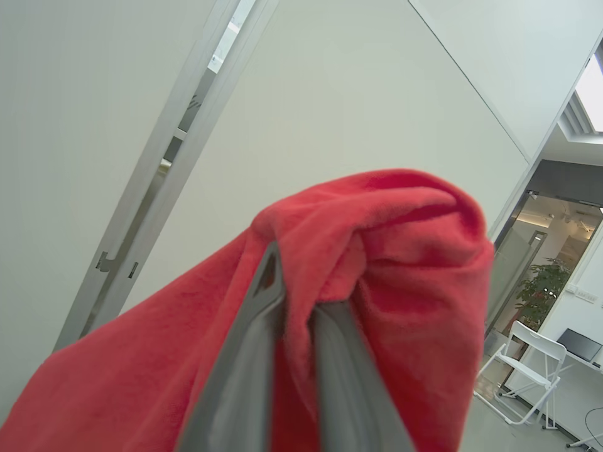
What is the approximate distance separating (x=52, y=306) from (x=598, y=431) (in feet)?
13.072

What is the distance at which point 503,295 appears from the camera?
403.4 centimetres

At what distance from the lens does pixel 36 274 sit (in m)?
0.493

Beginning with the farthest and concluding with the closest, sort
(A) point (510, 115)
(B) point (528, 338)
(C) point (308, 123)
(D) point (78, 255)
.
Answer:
(B) point (528, 338), (A) point (510, 115), (C) point (308, 123), (D) point (78, 255)

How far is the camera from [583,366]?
9.314 ft

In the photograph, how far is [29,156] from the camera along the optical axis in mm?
438

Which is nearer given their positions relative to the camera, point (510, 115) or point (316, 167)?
point (316, 167)

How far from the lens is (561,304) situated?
10.340 ft

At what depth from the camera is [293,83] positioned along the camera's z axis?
598 mm

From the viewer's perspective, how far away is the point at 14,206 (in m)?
0.449

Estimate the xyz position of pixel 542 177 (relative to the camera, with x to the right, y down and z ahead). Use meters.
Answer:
(3.020, -0.611, 3.970)

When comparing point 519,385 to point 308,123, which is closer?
point 308,123

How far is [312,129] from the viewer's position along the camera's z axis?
0.651 m

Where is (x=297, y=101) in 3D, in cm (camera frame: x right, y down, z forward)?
(-0.9, -25.0, 61.6)

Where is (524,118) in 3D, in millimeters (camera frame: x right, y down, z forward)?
(688, -333, 974)

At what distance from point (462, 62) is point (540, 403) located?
316.8 cm

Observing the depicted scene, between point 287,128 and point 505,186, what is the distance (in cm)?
81.8

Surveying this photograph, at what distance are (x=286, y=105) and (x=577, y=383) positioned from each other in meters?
3.791

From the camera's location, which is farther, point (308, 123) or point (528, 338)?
point (528, 338)

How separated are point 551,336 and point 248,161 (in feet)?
12.481

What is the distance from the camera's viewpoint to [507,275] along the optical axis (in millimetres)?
4037

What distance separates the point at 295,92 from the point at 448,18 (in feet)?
1.398

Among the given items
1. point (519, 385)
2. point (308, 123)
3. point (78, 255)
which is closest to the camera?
point (78, 255)
